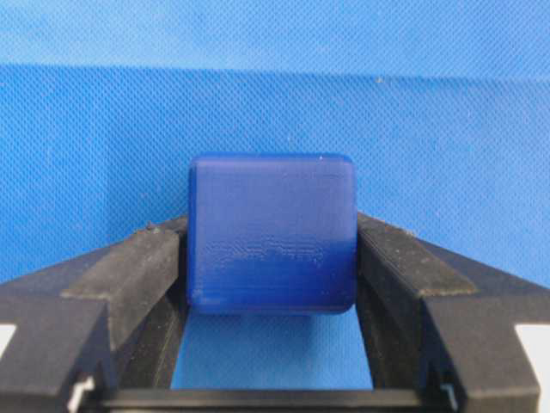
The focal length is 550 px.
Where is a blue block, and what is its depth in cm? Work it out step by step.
Position in the image: (271, 237)
Edge pixels: (188, 234), (356, 234)
Apparent size = 356 - 188 = 168 px
Physical size ≈ 4.1 cm
Distance from the camera = focal length × physical size / apparent size = 550 × 4.1 / 168 = 13.4 cm
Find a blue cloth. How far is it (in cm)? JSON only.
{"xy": [423, 120], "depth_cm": 17.8}
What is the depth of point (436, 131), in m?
0.178
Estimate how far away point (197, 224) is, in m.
0.134
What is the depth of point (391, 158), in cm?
17.7
